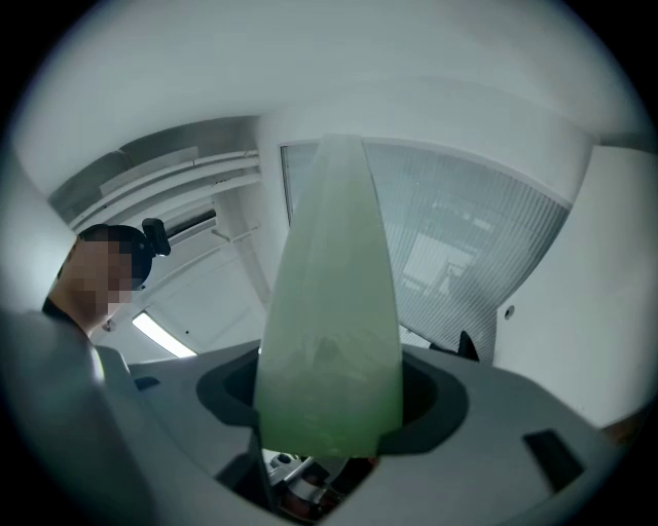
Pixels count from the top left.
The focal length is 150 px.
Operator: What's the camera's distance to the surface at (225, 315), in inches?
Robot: It's 96.1 in away.
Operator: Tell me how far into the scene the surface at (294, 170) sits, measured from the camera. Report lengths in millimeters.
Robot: Depth: 1048 mm.
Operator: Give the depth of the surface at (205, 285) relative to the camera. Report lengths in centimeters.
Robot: Roughly 197.5 cm from the viewpoint.
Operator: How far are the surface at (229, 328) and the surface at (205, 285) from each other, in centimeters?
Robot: Roughly 112.3 cm.
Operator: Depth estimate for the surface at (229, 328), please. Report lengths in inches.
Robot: The camera is 101.6 in from the surface at (229, 328).
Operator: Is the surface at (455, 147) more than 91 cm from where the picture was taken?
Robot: No
